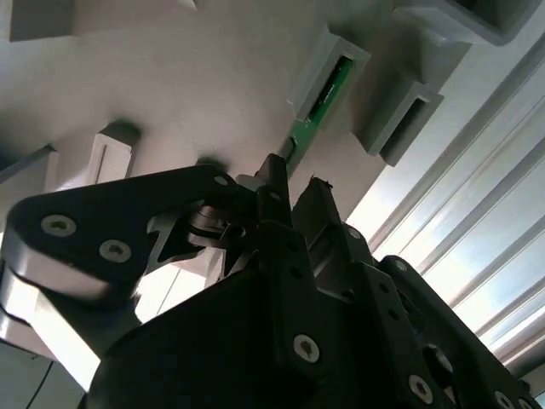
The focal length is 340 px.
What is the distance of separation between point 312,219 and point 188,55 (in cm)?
9.1

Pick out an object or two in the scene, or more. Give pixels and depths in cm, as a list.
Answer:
- ram [318,102]: 14.1 cm

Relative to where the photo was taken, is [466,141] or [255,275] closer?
[255,275]

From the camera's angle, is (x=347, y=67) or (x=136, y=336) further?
(x=347, y=67)

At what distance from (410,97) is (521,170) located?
0.096 metres

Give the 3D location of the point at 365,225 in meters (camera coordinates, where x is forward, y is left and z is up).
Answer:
(0.202, -0.057, -0.014)

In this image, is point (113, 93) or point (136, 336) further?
point (113, 93)

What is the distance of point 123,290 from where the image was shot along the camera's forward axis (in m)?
0.068

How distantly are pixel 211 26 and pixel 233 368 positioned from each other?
5.33 inches

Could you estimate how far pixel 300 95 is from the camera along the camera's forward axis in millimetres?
149

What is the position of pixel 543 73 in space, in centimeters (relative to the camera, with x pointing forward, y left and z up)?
(15.7, -12.8, 6.0)

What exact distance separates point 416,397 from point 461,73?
14.9 centimetres

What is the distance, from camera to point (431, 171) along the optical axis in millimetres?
184

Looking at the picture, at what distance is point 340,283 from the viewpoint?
0.103 metres

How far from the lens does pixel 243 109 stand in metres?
0.162

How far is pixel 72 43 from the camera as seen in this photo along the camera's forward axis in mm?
148

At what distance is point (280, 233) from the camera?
9.6 centimetres

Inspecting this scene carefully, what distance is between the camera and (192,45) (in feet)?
0.485
